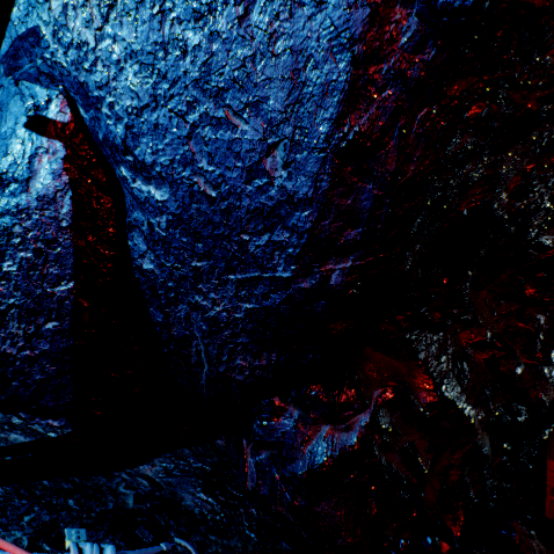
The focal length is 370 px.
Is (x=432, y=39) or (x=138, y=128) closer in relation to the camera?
(x=432, y=39)

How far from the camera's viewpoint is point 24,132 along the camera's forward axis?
83.0 inches

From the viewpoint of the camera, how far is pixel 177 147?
5.53 ft

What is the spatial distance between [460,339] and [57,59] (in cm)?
296

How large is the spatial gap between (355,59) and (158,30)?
30.1 inches

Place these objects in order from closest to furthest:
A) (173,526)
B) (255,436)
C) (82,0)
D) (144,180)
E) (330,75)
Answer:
(330,75) → (82,0) → (144,180) → (173,526) → (255,436)

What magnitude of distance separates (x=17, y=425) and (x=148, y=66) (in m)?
2.74

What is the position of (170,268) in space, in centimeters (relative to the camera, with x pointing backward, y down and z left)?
(-219, -5, 64)

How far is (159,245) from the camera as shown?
212 centimetres

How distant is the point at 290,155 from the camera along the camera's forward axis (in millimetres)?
1506

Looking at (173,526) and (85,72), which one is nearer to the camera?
(85,72)

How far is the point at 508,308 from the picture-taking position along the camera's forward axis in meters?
2.82

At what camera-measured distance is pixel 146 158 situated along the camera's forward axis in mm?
1782

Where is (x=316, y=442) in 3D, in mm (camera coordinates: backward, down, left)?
(-2473, 1098, -256)

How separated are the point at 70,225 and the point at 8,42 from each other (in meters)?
1.24

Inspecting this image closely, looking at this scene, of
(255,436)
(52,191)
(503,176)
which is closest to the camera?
(503,176)

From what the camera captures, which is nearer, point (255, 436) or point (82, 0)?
point (82, 0)

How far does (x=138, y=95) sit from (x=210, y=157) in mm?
402

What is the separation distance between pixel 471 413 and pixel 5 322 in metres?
3.30

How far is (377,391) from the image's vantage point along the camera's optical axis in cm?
251

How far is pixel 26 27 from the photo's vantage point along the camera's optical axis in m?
2.26

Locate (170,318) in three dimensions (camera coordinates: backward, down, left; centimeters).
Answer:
(-241, 27, 71)

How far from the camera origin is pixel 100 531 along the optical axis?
1.85 m
